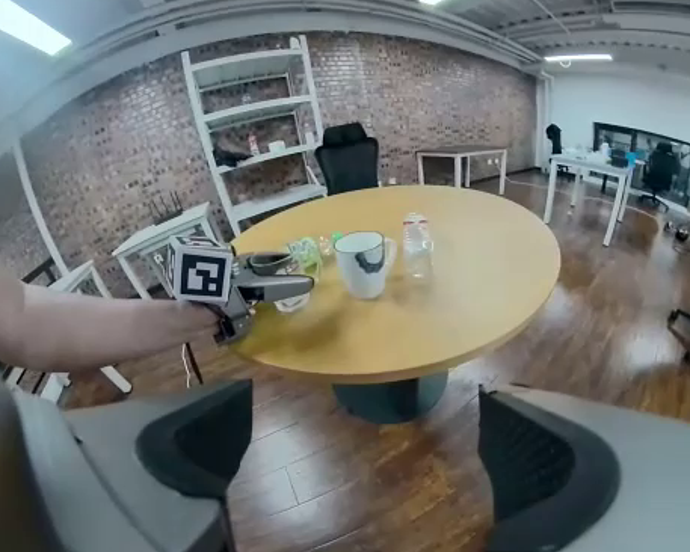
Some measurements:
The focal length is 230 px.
So how far away from us is the spot at (x=523, y=154) in this picture in feet? Answer: approximately 12.9ft
So how far away from us is the brick wall at (x=257, y=121) in this picture in feet? Answer: approximately 6.8ft
So how far away from us is the spot at (x=514, y=160) in this picture in feet? Answer: approximately 12.7ft
So how far away from us is the spot at (x=272, y=341) in this picture in feet? Answer: approximately 1.1ft
So how far away from us is the spot at (x=287, y=79) in this picture in feet? Answer: approximately 6.5ft
So how far away from us is the spot at (x=373, y=270) in this picture in feet? Answer: approximately 1.1ft
Where along the depth axis is the spot at (x=434, y=89), counting from the camera in feet? Answer: approximately 8.6ft
